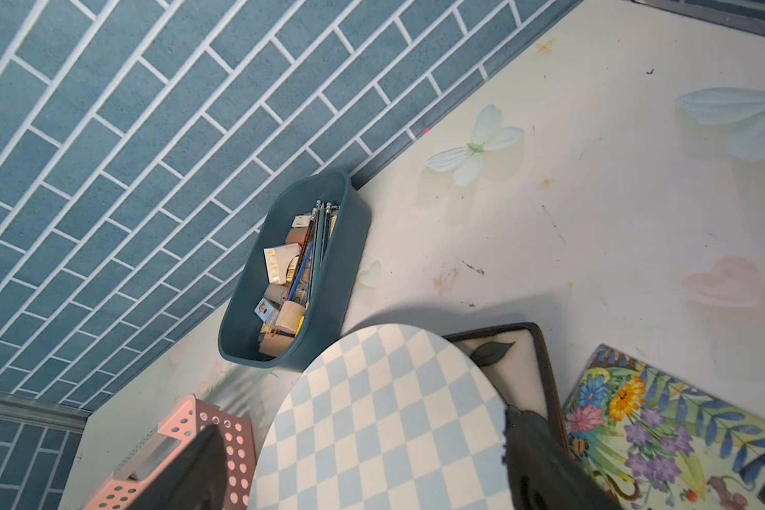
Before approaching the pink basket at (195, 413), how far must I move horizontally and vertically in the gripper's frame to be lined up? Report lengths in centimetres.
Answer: left: 17.2 cm, down: 23.0 cm
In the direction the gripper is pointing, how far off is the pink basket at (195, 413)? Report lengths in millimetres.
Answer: around 185 mm
